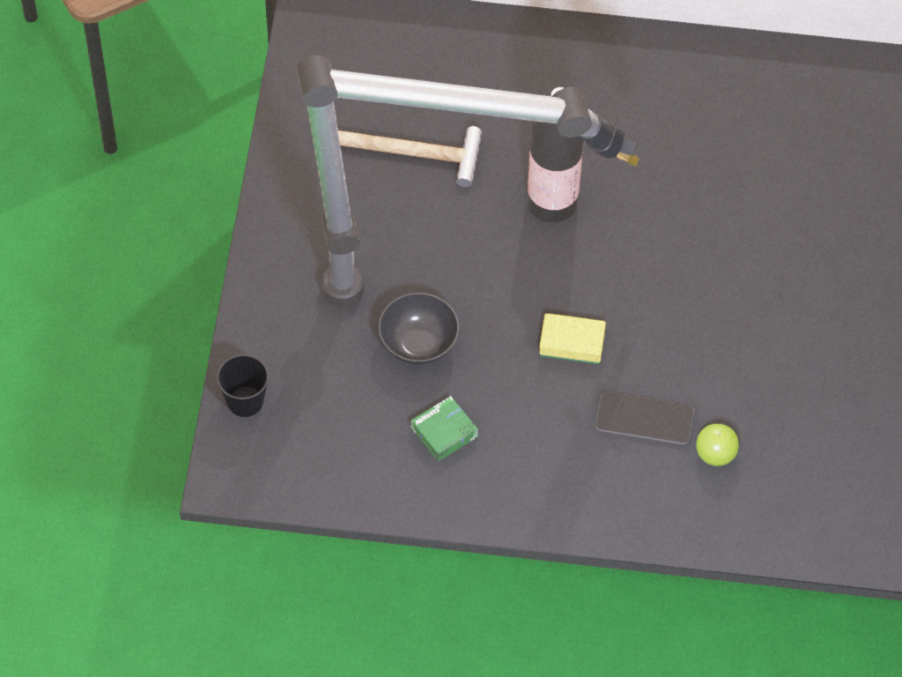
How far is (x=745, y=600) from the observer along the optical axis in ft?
17.070

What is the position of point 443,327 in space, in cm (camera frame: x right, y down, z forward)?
(-1.3, -1.8, 470.9)

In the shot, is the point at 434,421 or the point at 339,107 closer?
the point at 434,421

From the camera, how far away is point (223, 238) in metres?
5.600

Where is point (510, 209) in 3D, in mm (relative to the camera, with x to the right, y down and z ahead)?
(102, -222, 4851)

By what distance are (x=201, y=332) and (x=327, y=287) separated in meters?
0.816

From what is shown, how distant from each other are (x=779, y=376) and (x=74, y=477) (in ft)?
4.662

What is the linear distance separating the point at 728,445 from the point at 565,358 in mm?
326

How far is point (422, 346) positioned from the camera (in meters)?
4.701

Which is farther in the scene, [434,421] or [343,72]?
[434,421]

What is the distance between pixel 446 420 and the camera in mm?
4603

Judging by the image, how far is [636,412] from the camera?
4.636m

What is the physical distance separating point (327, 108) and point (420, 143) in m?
0.631

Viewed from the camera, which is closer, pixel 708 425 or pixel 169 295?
pixel 708 425

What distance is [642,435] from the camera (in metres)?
4.615

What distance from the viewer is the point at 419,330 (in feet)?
15.480

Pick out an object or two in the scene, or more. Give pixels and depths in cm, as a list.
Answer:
- cup [243, 383]: 465.2 cm
- sponge [572, 338]: 467.9 cm

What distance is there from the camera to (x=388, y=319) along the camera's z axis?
4697mm
